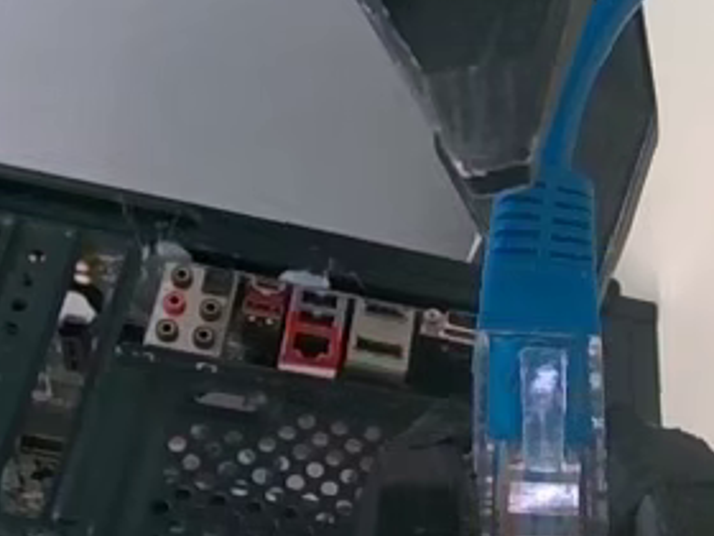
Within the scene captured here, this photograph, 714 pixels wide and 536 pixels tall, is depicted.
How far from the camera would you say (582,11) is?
79 mm

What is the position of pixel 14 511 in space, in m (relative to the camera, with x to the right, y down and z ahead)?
(-0.095, 0.068, 0.284)

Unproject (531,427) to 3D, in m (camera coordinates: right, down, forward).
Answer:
(0.015, 0.013, 0.082)

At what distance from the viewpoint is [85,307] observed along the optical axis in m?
0.33

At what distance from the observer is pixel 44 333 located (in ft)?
1.07

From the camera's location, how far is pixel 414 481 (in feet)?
0.27

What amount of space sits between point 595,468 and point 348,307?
10.53 inches

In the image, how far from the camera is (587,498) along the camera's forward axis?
0.251 ft

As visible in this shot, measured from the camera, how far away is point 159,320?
333 millimetres

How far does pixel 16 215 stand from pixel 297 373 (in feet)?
0.36

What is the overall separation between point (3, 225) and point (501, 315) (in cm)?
29.2

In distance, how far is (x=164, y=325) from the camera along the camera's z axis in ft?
1.09

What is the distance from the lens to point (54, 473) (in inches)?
11.56

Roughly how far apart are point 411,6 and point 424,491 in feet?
0.13

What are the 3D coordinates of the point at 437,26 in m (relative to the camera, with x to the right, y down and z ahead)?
(0.006, -0.019, 0.080)

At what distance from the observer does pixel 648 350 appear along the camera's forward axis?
349 millimetres
